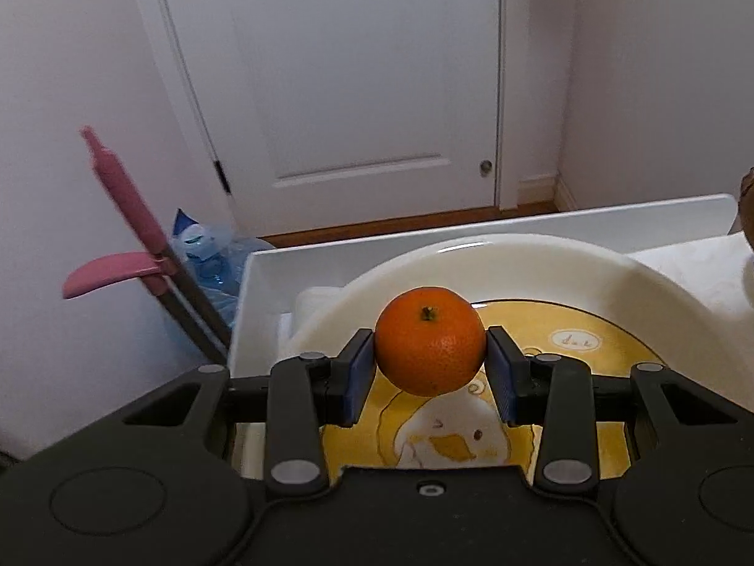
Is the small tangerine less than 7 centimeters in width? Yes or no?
Yes.
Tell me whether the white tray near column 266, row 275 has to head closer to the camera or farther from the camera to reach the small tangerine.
Closer.
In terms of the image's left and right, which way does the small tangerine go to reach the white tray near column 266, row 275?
Left.
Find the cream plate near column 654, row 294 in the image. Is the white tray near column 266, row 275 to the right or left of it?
Left.
